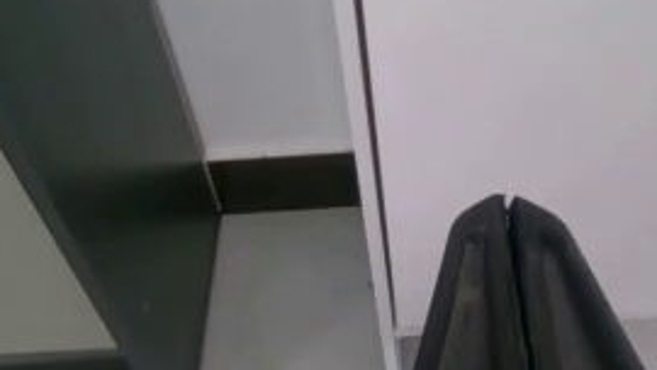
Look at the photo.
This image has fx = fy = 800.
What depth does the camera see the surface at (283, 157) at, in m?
approximately 0.739 m
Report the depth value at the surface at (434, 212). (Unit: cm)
approximately 44.6 cm
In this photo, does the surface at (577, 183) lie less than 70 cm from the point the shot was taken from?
yes
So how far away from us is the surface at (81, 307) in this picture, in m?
approximately 0.504 m
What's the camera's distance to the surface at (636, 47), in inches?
approximately 14.4 in
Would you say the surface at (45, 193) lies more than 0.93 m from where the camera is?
no
